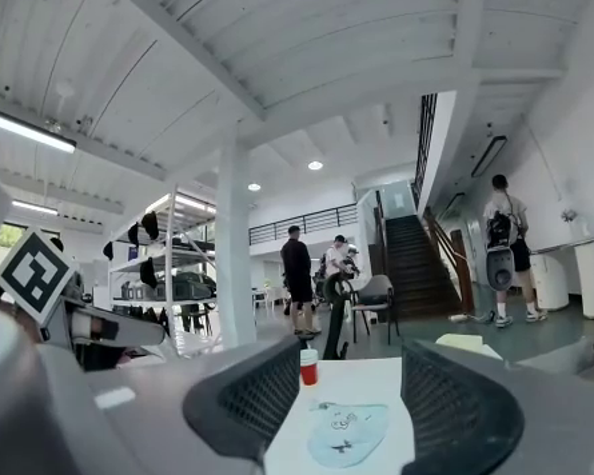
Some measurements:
Range to point (478, 212)? Report lengths in feet. Roughly is fine.
10
As seen in the photo, which lies farther from the camera: point (437, 151) or point (409, 68)?
point (437, 151)
How far is point (501, 156) from where the picture was taken? Report lengths in feet. Roughly is fine.
7
Please report the distance between the lens and point (315, 98). Report lengths in feet. Roughly is fine.
6
I'd like the distance from the camera to point (235, 326). Report lengths in feet. Roughly is fine.
6
I need the actual distance from point (478, 212) to point (501, 156), not the on-screen one. Report lengths in feet. Roughly is fine.
5
Depth reading at point (188, 252)? Report lengths in feet. Roughly is fine.
6
